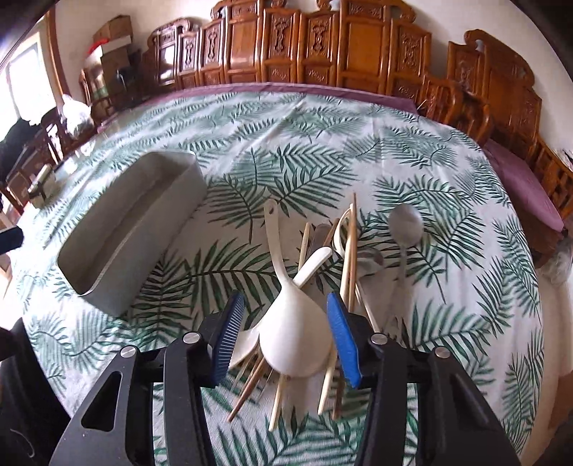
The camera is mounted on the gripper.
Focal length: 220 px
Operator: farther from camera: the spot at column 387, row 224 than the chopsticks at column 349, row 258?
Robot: Yes
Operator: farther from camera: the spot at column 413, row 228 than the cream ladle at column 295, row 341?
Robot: Yes
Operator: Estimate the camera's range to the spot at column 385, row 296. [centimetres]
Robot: It's 18.0 cm away.
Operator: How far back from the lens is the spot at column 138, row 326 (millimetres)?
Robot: Approximately 168 mm.
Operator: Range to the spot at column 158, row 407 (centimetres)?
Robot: 12.4 cm.
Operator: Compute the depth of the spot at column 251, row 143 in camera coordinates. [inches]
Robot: It's 13.5 in away.
